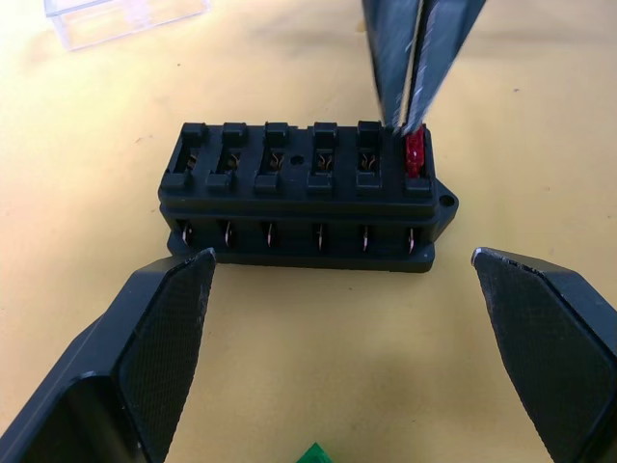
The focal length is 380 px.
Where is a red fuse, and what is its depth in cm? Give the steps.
Position in the image: (414, 153)
Opposite edges: (414, 133), (416, 177)
Apparent size = √((416 - 414)² + (177 - 133)²) = 44 px
Actual size ≈ 1.4 cm
Distance from the camera = focal length · actual size / apparent size = 380 · 1.4 / 44 = 12.1 cm
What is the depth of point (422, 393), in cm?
10.7
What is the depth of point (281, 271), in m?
0.136
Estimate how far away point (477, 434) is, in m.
0.096
